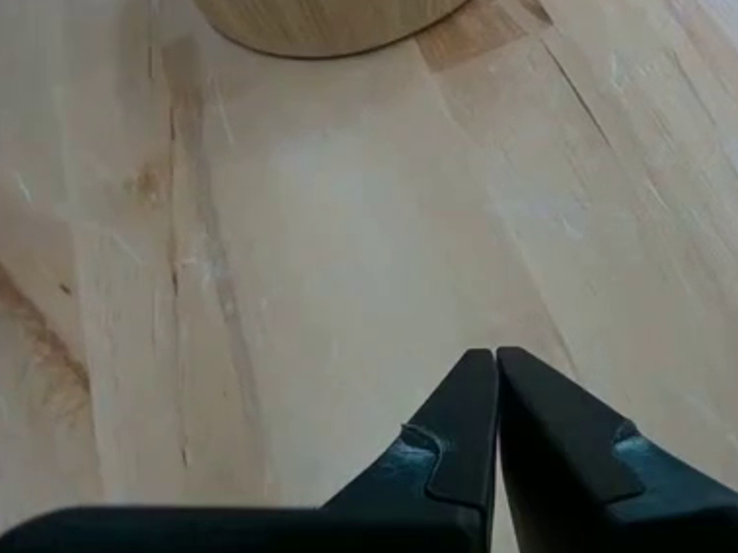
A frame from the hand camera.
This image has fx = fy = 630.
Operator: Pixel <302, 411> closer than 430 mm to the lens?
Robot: yes
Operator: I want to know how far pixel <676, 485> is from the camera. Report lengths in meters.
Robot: 0.060 m
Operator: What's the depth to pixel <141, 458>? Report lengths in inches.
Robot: 7.8 in
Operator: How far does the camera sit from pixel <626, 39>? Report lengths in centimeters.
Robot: 20.4 cm
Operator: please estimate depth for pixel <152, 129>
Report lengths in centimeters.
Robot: 24.8 cm
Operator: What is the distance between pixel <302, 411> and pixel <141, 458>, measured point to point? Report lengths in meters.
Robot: 0.051 m
